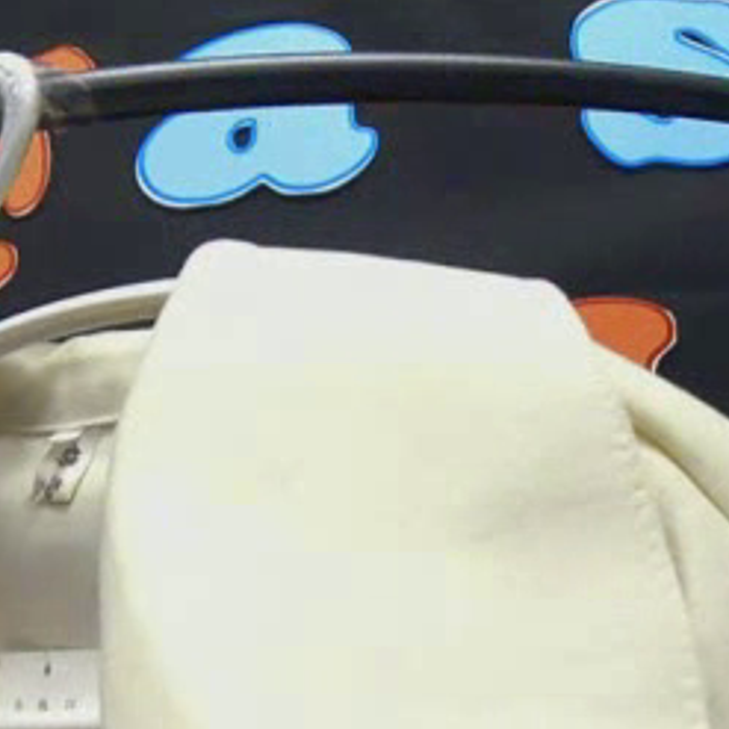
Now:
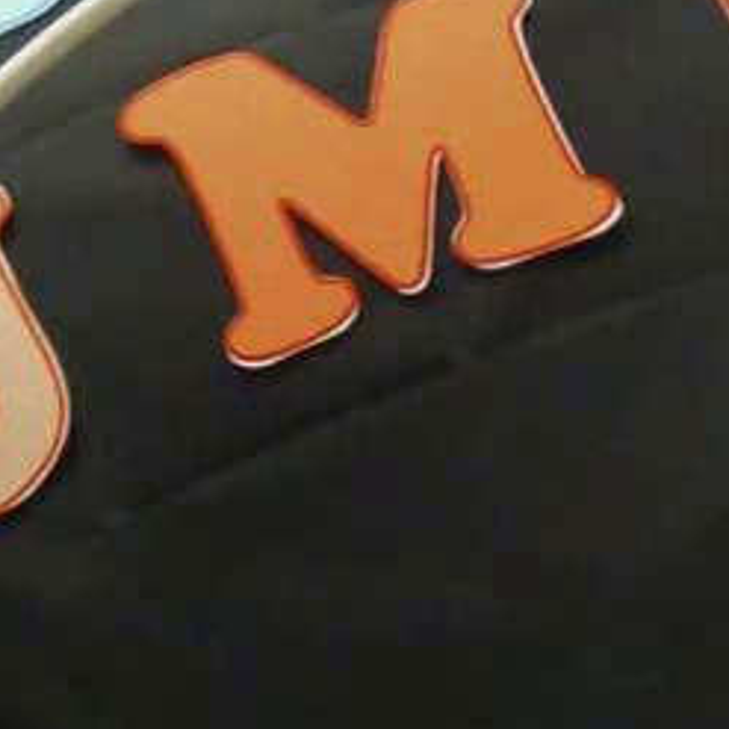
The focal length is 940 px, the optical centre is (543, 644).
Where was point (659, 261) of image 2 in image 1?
hidden
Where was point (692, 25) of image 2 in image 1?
out of view
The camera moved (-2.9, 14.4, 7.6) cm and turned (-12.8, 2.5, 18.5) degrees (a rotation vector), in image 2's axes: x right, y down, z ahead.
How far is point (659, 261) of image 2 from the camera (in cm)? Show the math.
Same point in image 1: hidden, so can't triangulate
Estimated depth ≈ 81.3 cm
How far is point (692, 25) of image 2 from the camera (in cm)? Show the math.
Same point in image 1: out of view, so can't triangulate
Estimated depth ≈ 71.6 cm
